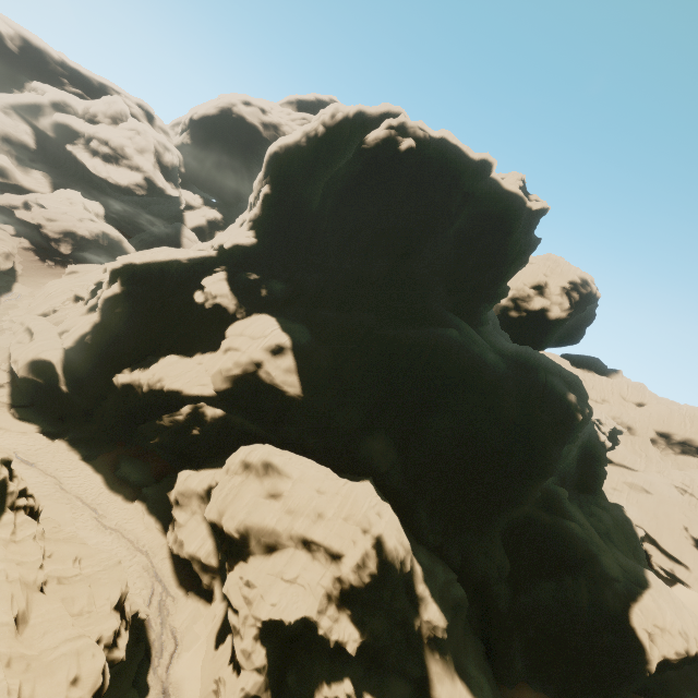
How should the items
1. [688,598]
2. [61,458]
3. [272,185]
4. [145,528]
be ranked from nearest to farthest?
1. [145,528]
2. [61,458]
3. [272,185]
4. [688,598]

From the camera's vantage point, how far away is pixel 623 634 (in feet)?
95.8

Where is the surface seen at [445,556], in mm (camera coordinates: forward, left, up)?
(32188, -8902, -19162)

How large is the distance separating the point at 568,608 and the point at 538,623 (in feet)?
9.91

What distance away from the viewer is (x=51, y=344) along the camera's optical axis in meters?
35.5

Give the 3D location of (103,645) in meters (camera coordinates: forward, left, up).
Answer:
(13.79, 9.72, -11.70)

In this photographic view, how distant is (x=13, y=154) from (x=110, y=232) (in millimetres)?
31126

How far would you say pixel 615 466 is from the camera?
72.6 m

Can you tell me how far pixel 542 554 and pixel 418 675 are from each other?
805 inches

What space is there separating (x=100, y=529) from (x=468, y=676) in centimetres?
2915

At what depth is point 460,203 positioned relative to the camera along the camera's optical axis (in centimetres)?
4000

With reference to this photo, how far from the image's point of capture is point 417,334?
1537 inches

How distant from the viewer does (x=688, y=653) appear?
28.5 metres

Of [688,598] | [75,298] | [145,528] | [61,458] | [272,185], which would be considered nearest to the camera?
[145,528]

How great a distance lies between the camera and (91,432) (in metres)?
34.1

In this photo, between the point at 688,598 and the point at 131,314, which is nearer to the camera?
the point at 131,314

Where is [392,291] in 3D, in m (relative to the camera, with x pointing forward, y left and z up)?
(41.44, -5.11, 6.80)

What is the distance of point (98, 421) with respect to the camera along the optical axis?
34156mm

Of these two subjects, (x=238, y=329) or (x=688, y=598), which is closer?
(x=238, y=329)

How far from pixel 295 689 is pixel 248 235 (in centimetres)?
3763

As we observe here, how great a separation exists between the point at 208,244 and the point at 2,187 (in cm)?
5838

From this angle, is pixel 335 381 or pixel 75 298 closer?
pixel 335 381

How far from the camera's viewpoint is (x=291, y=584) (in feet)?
67.3
